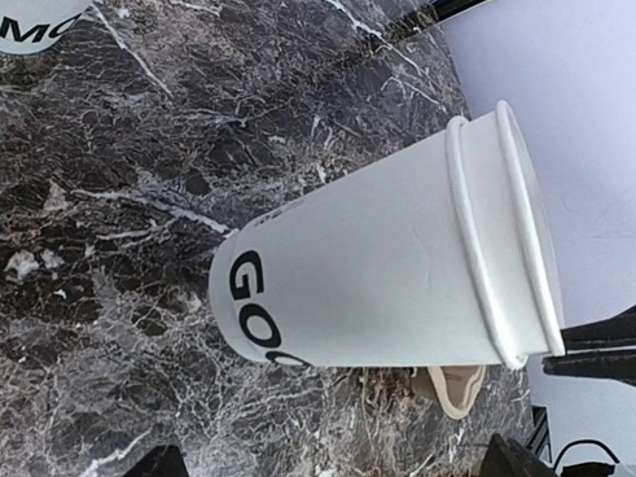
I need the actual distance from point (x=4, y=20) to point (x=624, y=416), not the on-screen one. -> About 856mm
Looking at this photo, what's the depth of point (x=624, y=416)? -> About 564mm
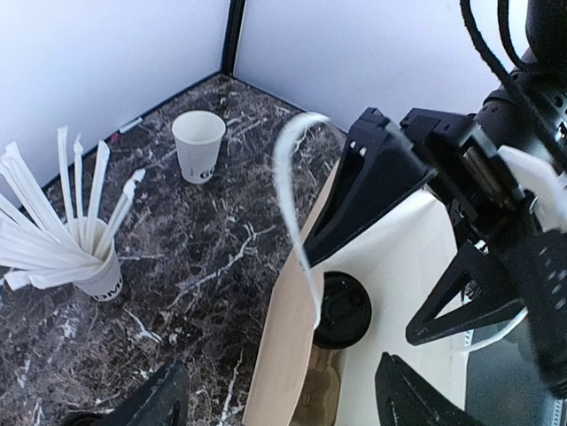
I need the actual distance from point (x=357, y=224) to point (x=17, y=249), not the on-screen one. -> About 292mm
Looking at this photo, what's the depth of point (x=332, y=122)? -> About 819mm
